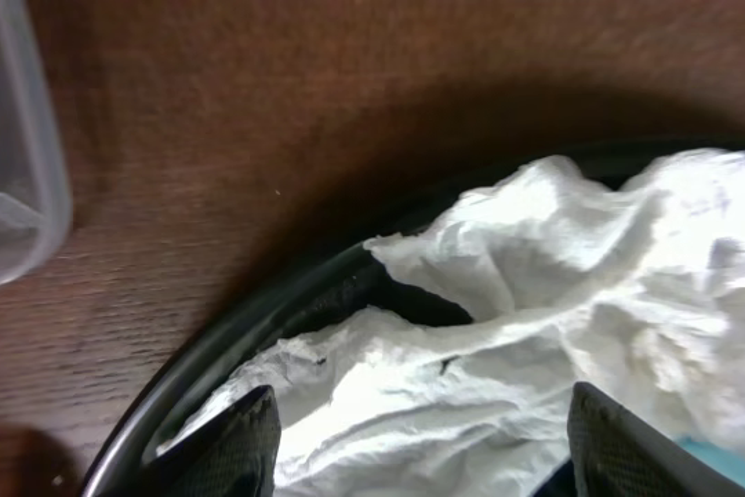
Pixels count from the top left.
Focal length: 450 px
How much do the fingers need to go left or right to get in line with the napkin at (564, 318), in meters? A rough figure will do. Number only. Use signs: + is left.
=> -0.04
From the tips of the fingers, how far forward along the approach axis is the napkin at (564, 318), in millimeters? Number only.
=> 30
